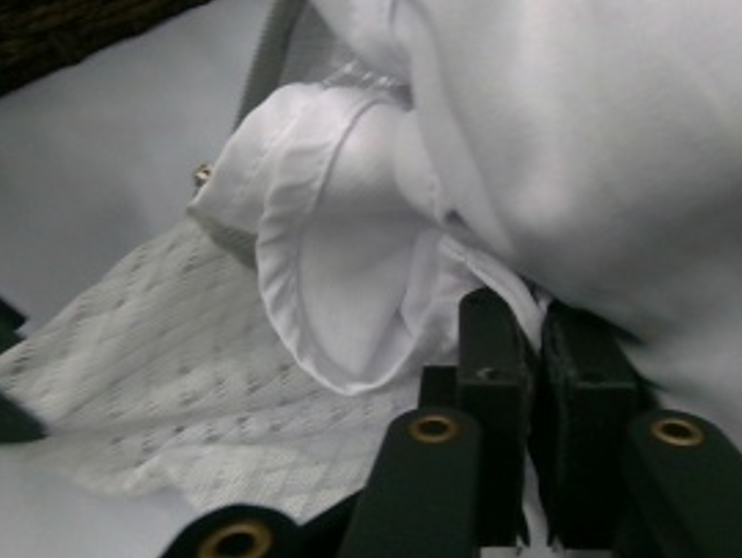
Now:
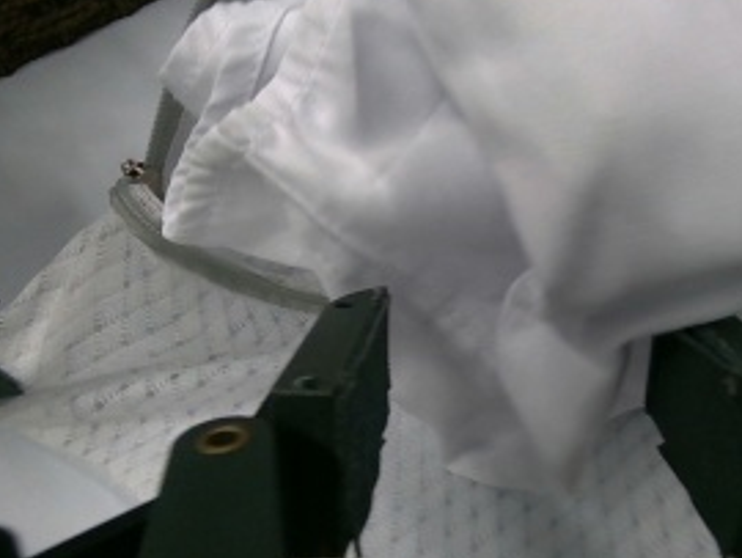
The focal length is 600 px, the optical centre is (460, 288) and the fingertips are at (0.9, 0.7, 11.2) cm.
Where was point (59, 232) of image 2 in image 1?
[110, 237]
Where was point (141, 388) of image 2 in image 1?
[200, 432]
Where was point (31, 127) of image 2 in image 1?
[93, 119]
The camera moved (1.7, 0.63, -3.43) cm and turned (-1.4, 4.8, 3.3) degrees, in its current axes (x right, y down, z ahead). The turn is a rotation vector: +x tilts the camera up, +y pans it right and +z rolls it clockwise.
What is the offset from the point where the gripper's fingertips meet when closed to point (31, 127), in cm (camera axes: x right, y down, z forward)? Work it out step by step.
Same point in image 1: (93, 119)
Lens distortion: small
Without the rotation = (93, 119) rotated by (1.4, -4.8, -3.3) degrees = (7, 117)
Parallax in x = 7 − 31 = -24 px
Pixels from centre = 7 − 460 = -453 px
Depth = (focal length × move right − pixels from centre × move ahead) ÷ parallax = (600 × 1.7 − (-453) × (-3.43)) ÷ (-24) = (1020 − 1553.79) ÷ (-24) = -533.79 ÷ (-24) = 22.2 cm
Right of the camera ≈ -16.1 cm
Down from the camera ≈ -6.0 cm
From the fingertips = (right, down, depth) − fingertips = (-16.1, -6.0, 22.2) − (0.9, 0.7, 11.2) = (-17.0, -6.7, 11.0) cm
Between the fingers? no
